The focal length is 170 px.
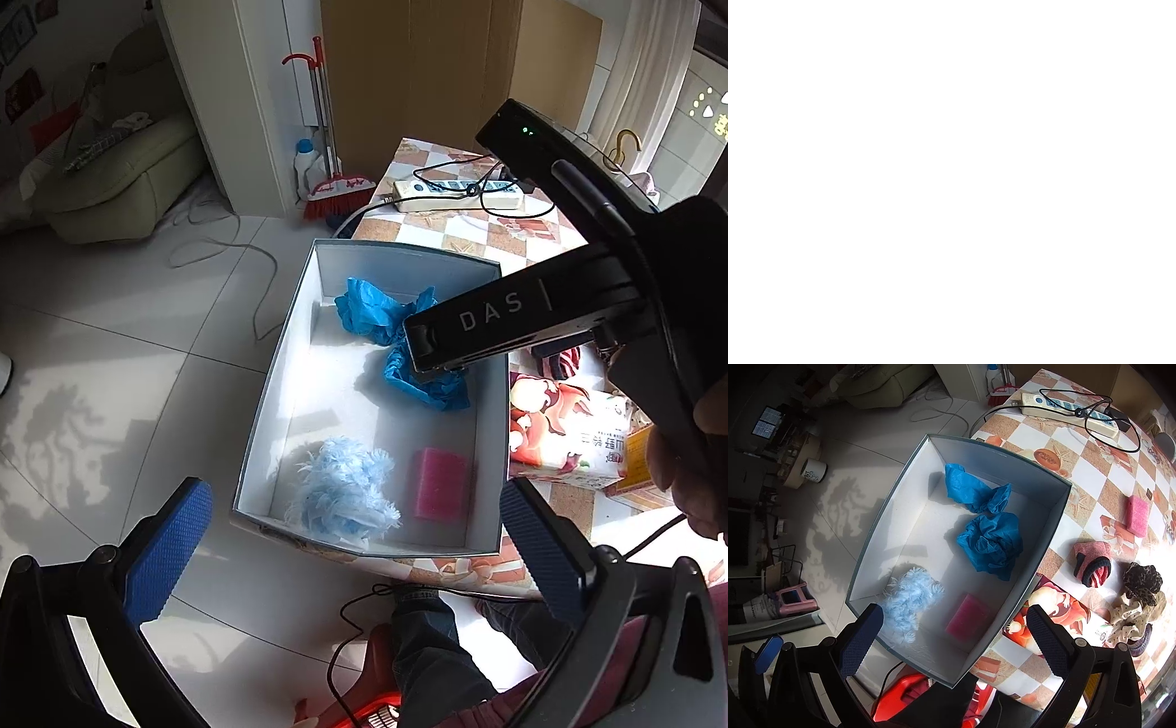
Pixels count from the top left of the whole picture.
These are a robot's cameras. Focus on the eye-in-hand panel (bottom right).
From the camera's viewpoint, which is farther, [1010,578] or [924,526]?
[924,526]

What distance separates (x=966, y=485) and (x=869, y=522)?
1.023m

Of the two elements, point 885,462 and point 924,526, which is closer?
point 924,526

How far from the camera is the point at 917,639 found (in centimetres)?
24.9

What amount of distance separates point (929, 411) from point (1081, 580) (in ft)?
4.515

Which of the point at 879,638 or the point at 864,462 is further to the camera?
the point at 864,462

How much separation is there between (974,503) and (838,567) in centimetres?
132.3

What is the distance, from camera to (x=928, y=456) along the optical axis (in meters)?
0.230

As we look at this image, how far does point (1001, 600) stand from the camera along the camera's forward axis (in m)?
0.256

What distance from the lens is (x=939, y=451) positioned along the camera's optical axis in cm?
24.1

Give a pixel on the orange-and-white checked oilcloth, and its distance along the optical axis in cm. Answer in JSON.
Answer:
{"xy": [1089, 476], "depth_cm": 21.4}

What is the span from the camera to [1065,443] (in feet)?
0.737

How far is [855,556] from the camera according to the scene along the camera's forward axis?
3.569 feet

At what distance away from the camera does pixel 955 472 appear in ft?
0.694

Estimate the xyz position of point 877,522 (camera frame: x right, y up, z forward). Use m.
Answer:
(-0.104, 0.044, 0.215)

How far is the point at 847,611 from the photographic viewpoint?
1.126 metres

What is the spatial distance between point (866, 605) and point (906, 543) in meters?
0.130

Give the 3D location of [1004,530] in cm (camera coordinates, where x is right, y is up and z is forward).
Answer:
(6.3, 3.1, 20.8)
